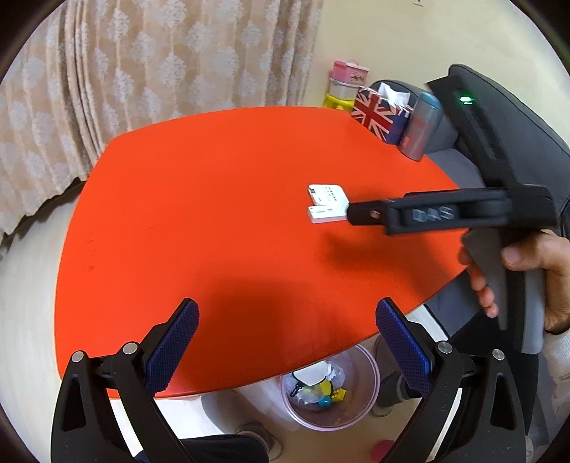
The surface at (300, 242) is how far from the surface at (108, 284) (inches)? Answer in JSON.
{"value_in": 8.4}

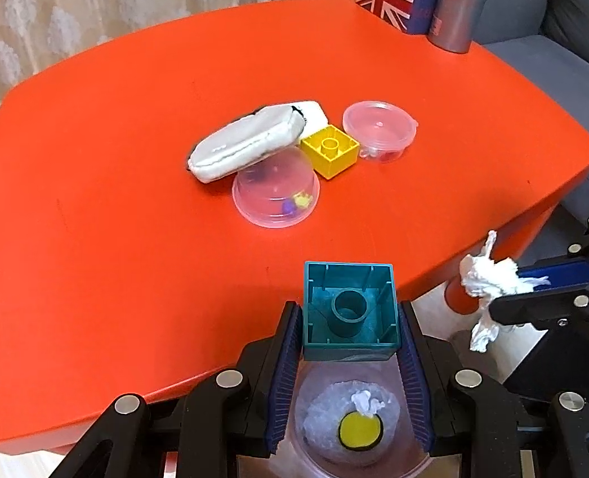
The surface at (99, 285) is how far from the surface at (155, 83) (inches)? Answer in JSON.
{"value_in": 9.6}

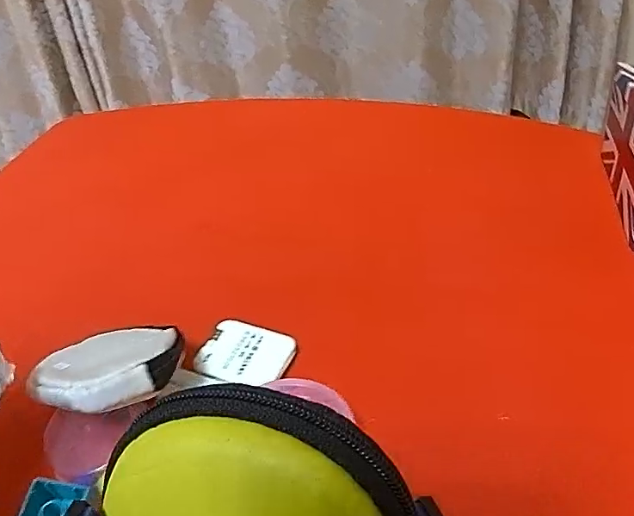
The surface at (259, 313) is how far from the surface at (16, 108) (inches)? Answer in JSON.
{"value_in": 48.9}

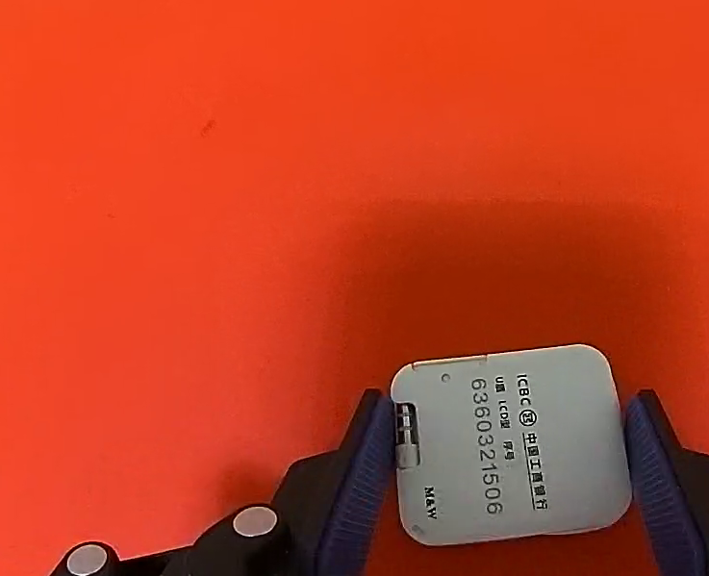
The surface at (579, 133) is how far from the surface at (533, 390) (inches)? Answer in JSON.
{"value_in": 3.0}

